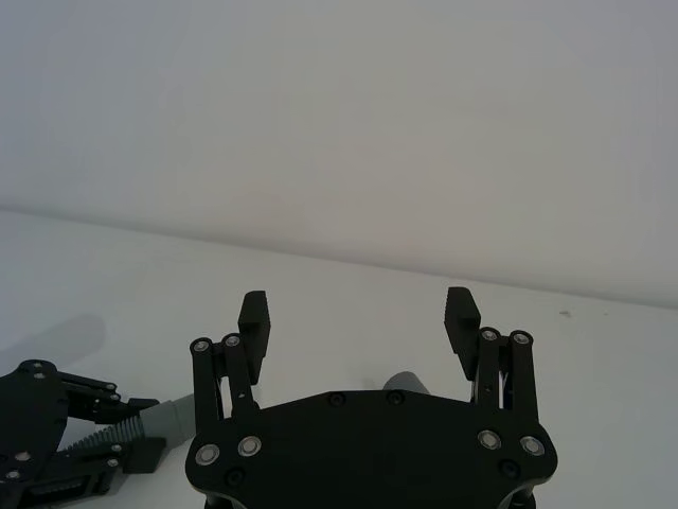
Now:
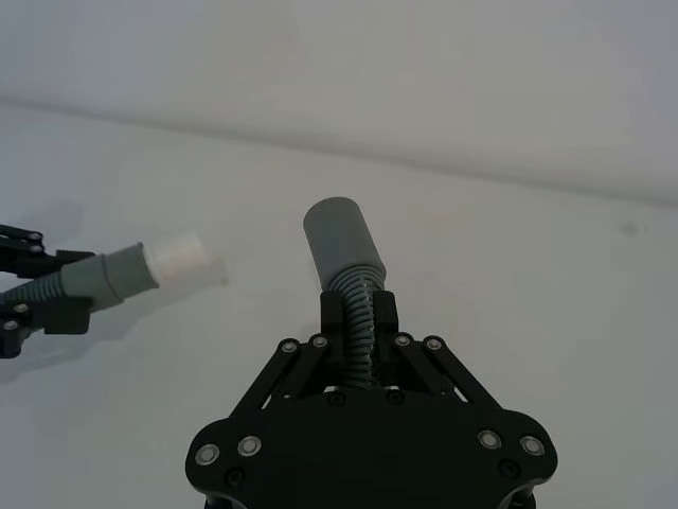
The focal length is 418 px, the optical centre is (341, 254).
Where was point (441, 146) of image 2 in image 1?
[415, 256]
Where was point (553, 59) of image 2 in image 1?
[498, 197]
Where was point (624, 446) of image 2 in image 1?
[589, 481]
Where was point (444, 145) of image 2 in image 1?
[418, 255]
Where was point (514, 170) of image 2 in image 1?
[473, 274]
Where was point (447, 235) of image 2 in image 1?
[430, 327]
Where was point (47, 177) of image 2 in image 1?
[70, 277]
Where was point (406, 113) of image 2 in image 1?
[388, 230]
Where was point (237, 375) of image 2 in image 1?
hidden
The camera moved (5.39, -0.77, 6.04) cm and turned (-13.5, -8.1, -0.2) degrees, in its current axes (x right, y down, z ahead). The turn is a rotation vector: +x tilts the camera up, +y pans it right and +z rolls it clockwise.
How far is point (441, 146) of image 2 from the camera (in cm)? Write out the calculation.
Match in image 1: (415, 256)
Lens distortion: small
Without the rotation = (415, 256) rotated by (13.5, 8.1, 0.2) degrees = (481, 154)
Disparity in x = 481 - 441 = 40 px
Pixels from centre = 481 - 341 = 140 px
Depth = (focal length * move right - pixels from centre * move ahead) / disparity = (418 * 5.39 - 140 * 6.04) / 40 = (2253.02 - 845.6) / 40 = 1407.42 / 40 = 35.2 cm
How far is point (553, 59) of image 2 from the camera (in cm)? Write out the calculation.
Match in image 1: (498, 197)
Lens distortion: small
Without the rotation = (498, 197) rotated by (13.5, 8.1, 0.2) degrees = (584, 84)
Disparity in x = 584 - 553 = 31 px
Pixels from centre = 584 - 341 = 243 px
Depth = (focal length * move right - pixels from centre * move ahead) / disparity = (418 * 5.39 - 243 * 6.04) / 31 = (2253.02 - 1467.72) / 31 = 785.3 / 31 = 25.3 cm
